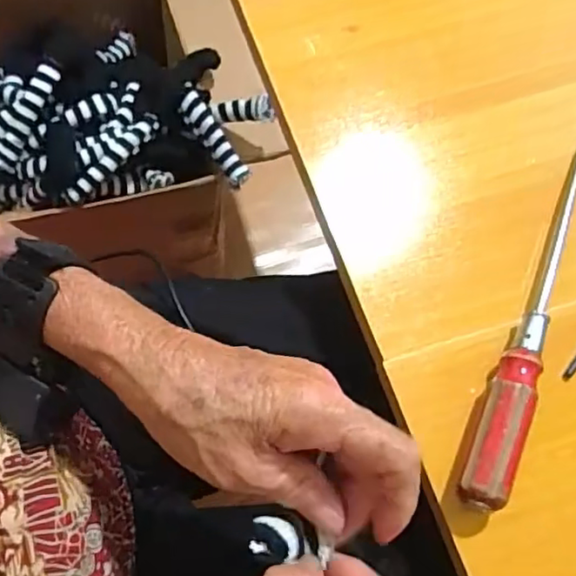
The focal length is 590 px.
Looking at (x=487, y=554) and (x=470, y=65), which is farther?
(x=470, y=65)

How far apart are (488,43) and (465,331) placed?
199mm

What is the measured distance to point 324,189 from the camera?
1.223 feet

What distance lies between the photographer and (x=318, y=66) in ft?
1.330

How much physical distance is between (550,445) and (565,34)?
272 mm

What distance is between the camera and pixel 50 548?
255 mm

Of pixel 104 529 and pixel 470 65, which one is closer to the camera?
pixel 104 529

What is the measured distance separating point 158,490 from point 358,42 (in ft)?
1.073

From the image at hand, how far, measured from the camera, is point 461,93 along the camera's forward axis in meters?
0.409

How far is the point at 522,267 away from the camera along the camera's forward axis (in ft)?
1.194

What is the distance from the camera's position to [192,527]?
0.375 metres

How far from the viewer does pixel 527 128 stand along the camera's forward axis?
402mm

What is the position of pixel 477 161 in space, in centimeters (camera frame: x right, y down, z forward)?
(11.0, -7.2, 38.8)

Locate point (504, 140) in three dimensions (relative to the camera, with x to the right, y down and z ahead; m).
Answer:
(0.127, -0.085, 0.396)

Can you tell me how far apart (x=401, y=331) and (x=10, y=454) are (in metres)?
0.218

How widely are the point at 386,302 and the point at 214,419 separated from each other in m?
0.147

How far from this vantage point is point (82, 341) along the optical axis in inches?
9.84

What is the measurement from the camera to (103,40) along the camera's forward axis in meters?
0.813

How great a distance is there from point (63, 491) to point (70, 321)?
3.60 inches

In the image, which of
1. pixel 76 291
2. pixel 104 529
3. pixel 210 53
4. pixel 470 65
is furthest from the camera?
pixel 210 53

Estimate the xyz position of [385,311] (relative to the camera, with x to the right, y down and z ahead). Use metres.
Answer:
(0.052, 0.016, 0.345)

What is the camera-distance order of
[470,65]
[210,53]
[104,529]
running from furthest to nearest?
[210,53] > [470,65] > [104,529]
